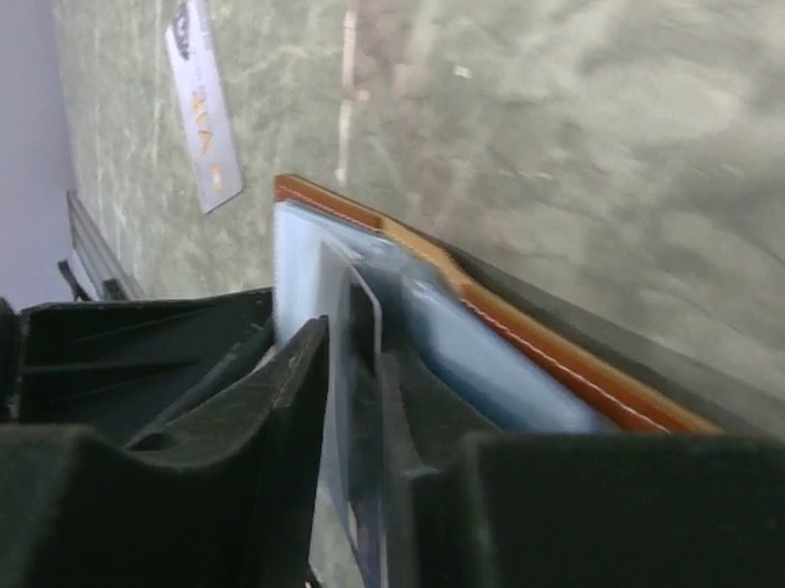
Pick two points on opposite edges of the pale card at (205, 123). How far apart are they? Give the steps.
True size ≈ 8.7 cm
Edge pixels: (181, 1), (222, 203)
Size in the image = √((222 − 181)² + (203 − 1)²) = 206 px
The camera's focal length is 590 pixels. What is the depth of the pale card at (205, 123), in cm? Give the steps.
Depth = focal length × true size ÷ size in the image = 590 × 8.7 ÷ 206 = 24.9 cm
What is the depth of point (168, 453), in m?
0.07
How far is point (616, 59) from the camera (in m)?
0.09
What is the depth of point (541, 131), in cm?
10.7
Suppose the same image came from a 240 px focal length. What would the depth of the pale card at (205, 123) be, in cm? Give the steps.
Depth = focal length × true size ÷ size in the image = 240 × 8.7 ÷ 206 = 10.1 cm
